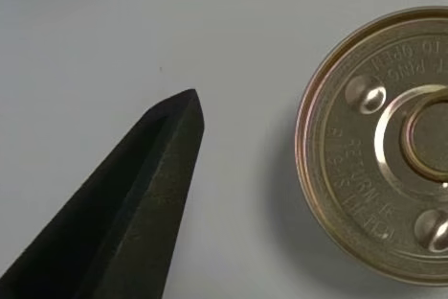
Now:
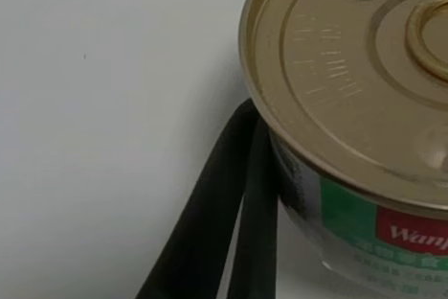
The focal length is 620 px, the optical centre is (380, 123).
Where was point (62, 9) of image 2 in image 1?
[142, 37]
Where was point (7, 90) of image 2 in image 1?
[96, 100]
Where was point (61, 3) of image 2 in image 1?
[141, 33]
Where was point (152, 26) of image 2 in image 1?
[212, 50]
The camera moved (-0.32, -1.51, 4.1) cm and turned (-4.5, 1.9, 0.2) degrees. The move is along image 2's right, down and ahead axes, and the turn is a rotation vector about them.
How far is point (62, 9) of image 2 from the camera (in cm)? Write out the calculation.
In image 1: (142, 37)
Lens distortion: small
With the camera's turn undone = (142, 37) rotated by (4.5, -1.9, -0.2) degrees = (114, -14)
Shift in x = 114 - 62 = 52 px
Pixels from centre = 114 - 380 = -266 px
Depth = (focal length * move right - pixels from centre * move ahead) / shift = (620 * (-0.32) - (-266) * 4.1) / 52 = (-198.4 - (-1090.6)) / 52 = 892.2 / 52 = 17.2 cm
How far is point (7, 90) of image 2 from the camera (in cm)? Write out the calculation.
In image 1: (96, 100)
Lens distortion: small
With the camera's turn undone = (96, 100) rotated by (4.5, -1.9, -0.2) degrees = (69, 51)
Shift in x = 69 - 7 = 62 px
Pixels from centre = 69 - 380 = -311 px
Depth = (focal length * move right - pixels from centre * move ahead) / shift = (620 * (-0.32) - (-311) * 4.1) / 62 = (-198.4 - (-1275.1)) / 62 = 1076.7 / 62 = 17.4 cm
